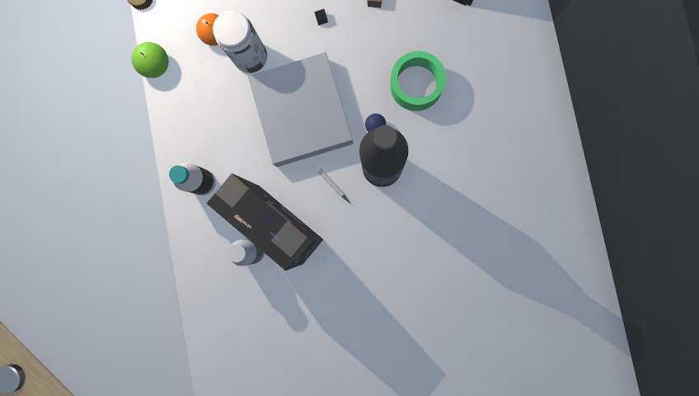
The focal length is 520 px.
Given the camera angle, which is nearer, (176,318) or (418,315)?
(418,315)

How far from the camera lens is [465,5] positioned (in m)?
1.006

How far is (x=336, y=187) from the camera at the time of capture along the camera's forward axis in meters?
0.983

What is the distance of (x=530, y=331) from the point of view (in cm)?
95.4

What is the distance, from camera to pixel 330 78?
3.170ft

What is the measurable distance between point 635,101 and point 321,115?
51.2cm

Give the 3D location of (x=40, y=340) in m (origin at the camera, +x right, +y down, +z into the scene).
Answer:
(-0.970, 0.447, 1.638)

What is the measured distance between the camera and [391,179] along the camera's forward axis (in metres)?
0.888

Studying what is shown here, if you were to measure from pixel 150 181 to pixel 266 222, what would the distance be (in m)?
1.005

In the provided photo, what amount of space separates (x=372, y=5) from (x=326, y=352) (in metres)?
0.666

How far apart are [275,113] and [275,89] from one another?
0.045 m

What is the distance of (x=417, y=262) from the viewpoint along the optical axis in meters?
0.974

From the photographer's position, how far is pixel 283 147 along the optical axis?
3.152 feet

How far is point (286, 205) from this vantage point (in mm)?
994

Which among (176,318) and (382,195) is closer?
(382,195)

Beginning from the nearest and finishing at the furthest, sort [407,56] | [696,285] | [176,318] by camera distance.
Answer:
[696,285]
[407,56]
[176,318]

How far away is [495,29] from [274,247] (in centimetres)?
59.8

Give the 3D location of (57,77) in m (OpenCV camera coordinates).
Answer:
(-0.954, -0.394, 1.702)

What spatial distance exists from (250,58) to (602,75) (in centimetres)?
60.1

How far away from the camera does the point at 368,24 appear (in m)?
1.014

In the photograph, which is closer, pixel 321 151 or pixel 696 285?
pixel 696 285

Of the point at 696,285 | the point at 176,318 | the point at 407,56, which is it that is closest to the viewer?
the point at 696,285

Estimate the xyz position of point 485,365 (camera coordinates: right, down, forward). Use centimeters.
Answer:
(25.0, 30.7, 95.3)
